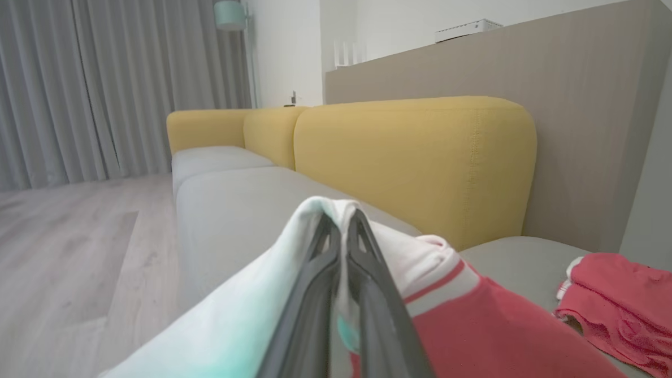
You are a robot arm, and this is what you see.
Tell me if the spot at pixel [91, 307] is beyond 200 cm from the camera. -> no
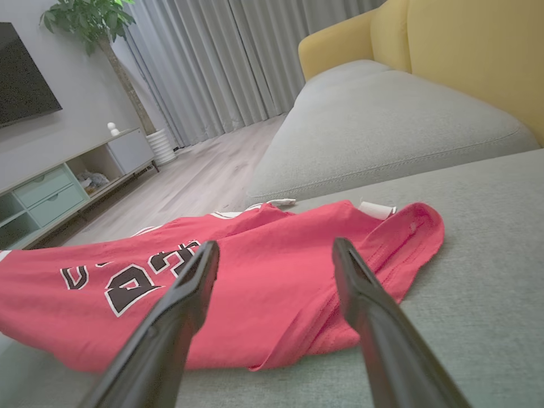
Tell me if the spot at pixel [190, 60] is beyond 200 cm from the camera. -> yes
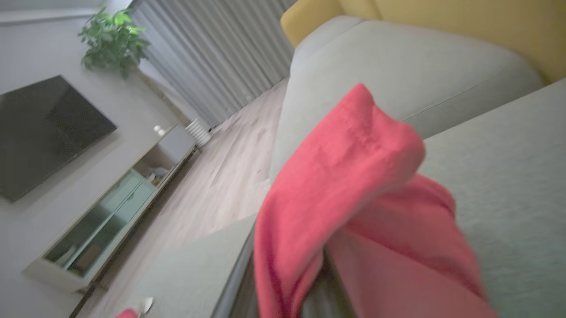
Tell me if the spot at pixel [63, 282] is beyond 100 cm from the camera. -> yes
